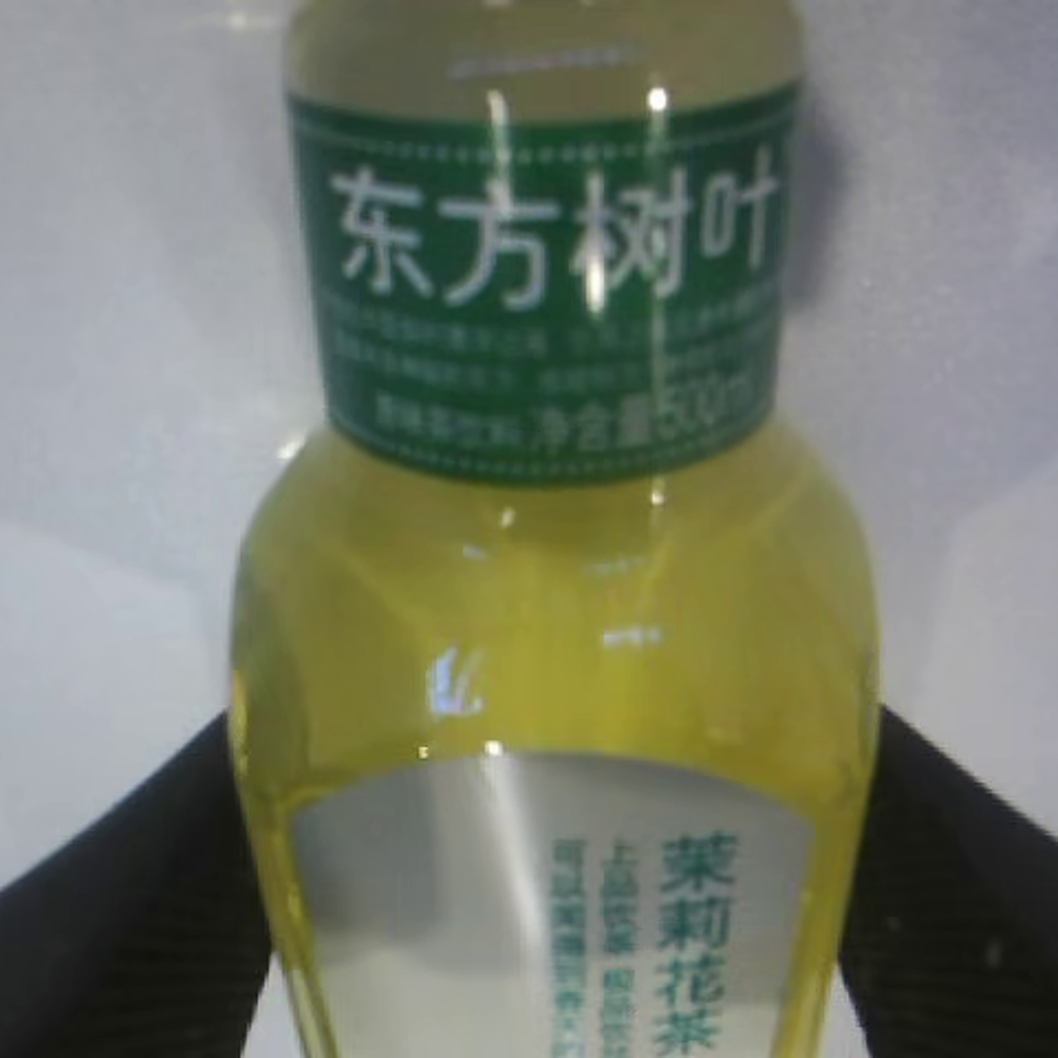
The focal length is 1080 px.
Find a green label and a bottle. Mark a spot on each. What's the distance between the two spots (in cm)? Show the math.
Green label: pixel (545, 296), depth ≈ 7.5 cm
Bottle: pixel (556, 706), depth ≈ 8.5 cm
Offset across the image ≈ 3.0 cm
Depth offset = 8.5 - 7.5 = 1.0 cm
Distance = √(offset across the image² + depth offset²) = √(3.0² + 1.0²) = 3.2 cm
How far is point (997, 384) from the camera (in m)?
0.136
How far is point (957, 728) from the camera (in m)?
0.166
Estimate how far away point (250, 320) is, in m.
0.130
